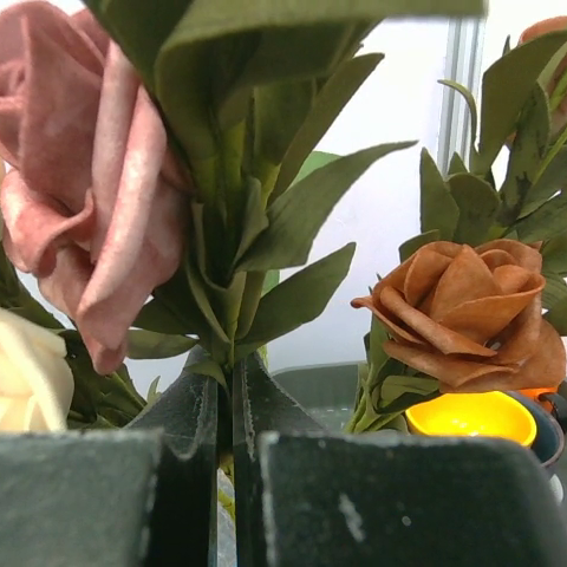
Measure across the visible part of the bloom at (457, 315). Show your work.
Real span ≈ 4.3 cm
Edge pixels: (453, 243), (462, 391)
Apparent span = √((462 - 453)² + (391 - 243)²) = 148 px
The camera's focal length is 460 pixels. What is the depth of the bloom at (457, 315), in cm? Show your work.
Depth = focal length × real span / apparent span = 460 × 4.3 / 148 = 13.4 cm
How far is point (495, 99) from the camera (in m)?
0.115
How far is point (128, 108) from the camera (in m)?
0.076
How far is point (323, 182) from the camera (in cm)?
10.4
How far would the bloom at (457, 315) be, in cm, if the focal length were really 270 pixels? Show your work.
Depth = focal length × real span / apparent span = 270 × 4.3 / 148 = 7.8 cm
